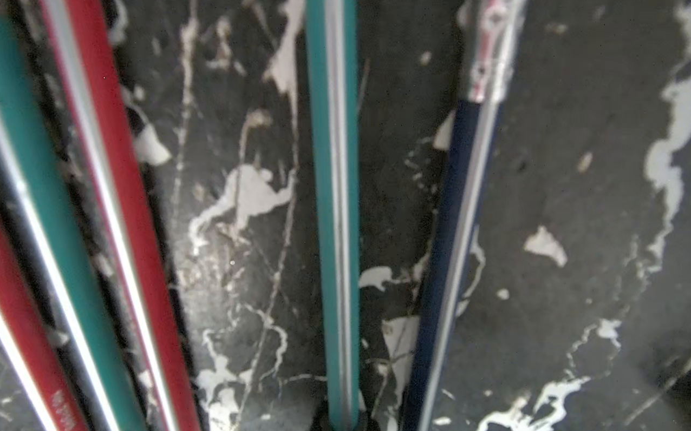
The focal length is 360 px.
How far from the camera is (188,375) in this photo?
0.075 metres

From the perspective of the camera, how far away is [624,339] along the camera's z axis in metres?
0.078

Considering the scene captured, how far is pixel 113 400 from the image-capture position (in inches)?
2.89

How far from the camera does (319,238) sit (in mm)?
64

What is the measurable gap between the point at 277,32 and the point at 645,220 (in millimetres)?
73

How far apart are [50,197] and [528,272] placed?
8.4 cm

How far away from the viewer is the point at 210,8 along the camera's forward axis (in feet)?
0.172

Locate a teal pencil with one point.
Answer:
(332,183)

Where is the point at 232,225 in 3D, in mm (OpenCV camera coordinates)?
(-20, 2, 64)

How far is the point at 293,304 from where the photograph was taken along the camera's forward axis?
0.070m

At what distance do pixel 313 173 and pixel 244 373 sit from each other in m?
0.043

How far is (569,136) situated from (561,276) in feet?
0.086

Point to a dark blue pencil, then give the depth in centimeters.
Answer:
[456,239], 6.2 centimeters

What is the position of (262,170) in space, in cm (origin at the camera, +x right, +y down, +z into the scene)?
(-1.4, -0.7, 6.1)

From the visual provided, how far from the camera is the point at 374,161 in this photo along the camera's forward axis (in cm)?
6.0

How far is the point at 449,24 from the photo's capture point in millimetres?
54
